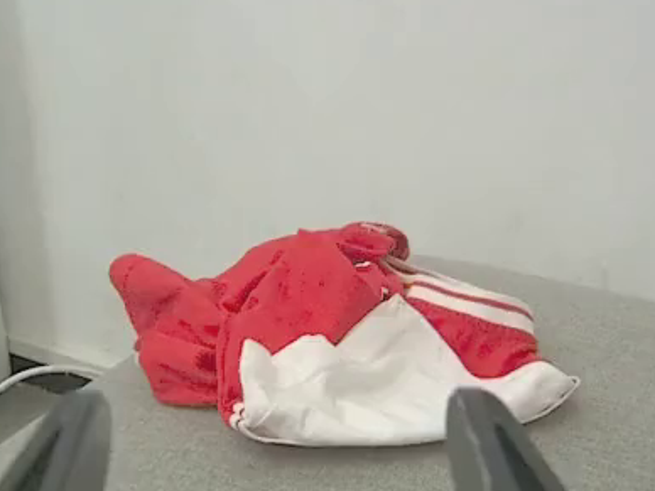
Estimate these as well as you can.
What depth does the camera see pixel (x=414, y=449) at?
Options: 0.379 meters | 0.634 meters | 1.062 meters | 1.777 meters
0.379 meters
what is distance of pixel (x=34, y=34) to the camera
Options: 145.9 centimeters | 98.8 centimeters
98.8 centimeters
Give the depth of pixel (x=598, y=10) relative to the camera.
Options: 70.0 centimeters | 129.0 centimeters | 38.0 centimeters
70.0 centimeters
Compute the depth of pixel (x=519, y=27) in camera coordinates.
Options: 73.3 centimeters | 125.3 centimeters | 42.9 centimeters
73.3 centimeters
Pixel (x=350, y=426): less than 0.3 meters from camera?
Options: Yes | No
No
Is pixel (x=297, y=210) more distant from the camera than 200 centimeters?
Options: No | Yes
No
